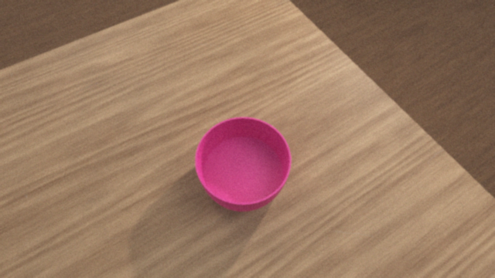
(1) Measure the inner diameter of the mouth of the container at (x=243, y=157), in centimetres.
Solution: About 8.1 cm.
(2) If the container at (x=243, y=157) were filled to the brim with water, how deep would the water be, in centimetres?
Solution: About 3.1 cm.
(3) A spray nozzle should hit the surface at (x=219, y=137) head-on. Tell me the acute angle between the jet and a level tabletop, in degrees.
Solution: About 7°.
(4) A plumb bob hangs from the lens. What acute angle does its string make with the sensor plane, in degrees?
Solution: About 62°.
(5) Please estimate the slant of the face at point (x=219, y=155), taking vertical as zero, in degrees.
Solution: About 90°.
